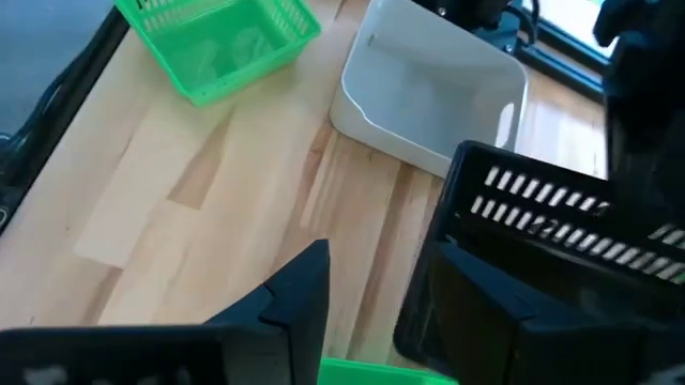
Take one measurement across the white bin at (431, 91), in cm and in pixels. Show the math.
Physical span ≈ 21.1 cm
Opposite edges: (349, 55), (517, 130)
Span in the image = sqrt((517 - 349)^2 + (130 - 55)^2) = 184 px
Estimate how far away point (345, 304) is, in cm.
35.9
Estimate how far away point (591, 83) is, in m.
0.526
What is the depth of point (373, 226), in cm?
38.6
